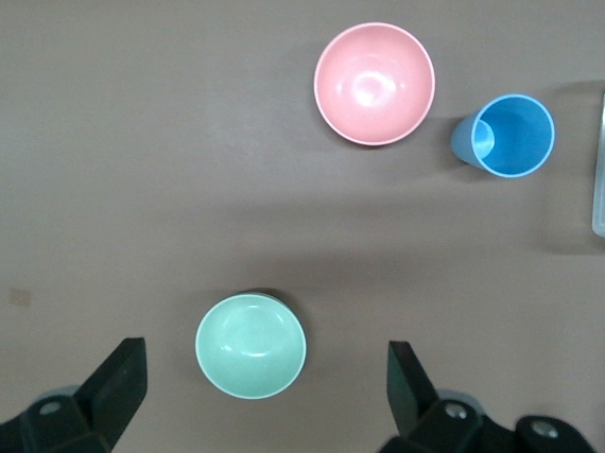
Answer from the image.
Query: What move in the gripper's own frame would carry the fingertips to the pink bowl located at (374, 76)? Reply in plain English.
Result: Travel 107 millimeters to the right, 169 millimeters up and 354 millimeters forward.
Query: Find how much the cup located at (505, 139) is above or below the end effector axis, per the wrist camera. Reply in plain English.
Result: Around 94 millimeters up, I think.
Query: Determine the left-right offset of the mint-green bowl located at (251, 344) from the fingertips. Reply in plain English.
Result: From here, 48 millimeters to the left.
Query: Range to the mint-green bowl located at (251, 344)? Reply in plain English.
Result: 547 millimeters, roughly.
Query: Tell me how much farther the gripper must advance to line up with the cup located at (505, 139). Reply in plain English.
Result: About 331 millimeters.
Query: left or right of the gripper, the cup located at (505, 139)? Reply in plain English.
Result: Looks like right.
